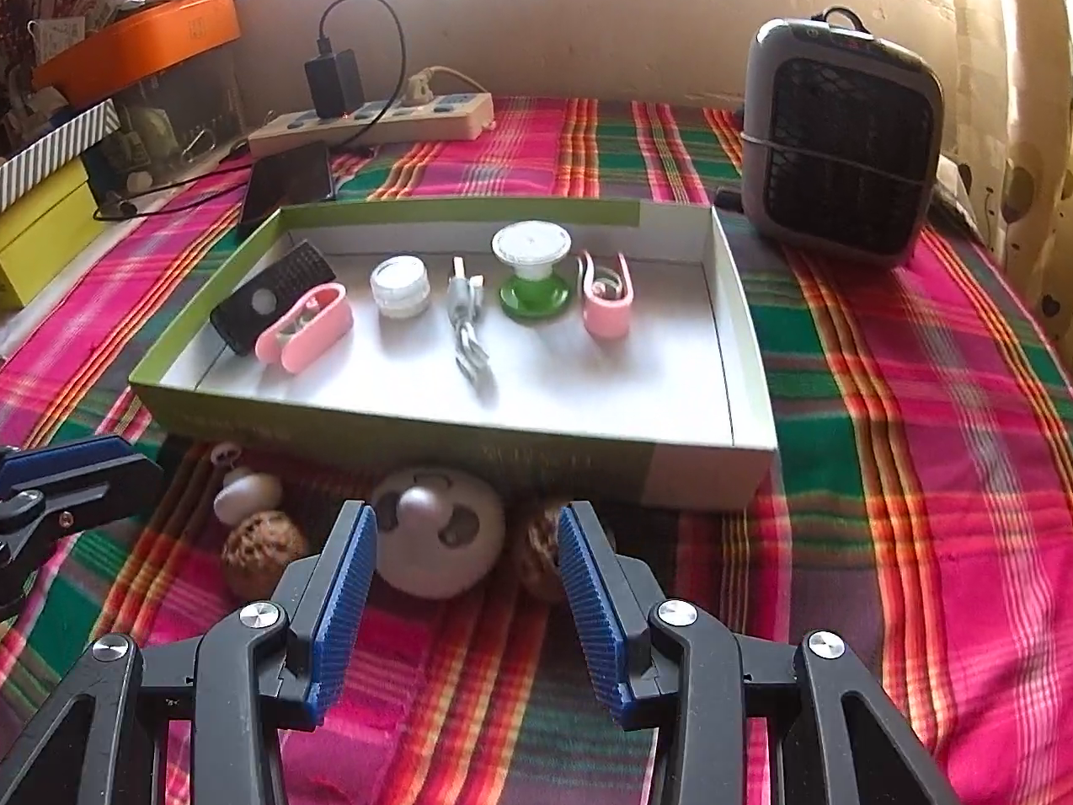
the round white gadget near (403, 276) width across - 2.6 cm
the power strip or the round white gadget near (403, 276) farther away - The power strip
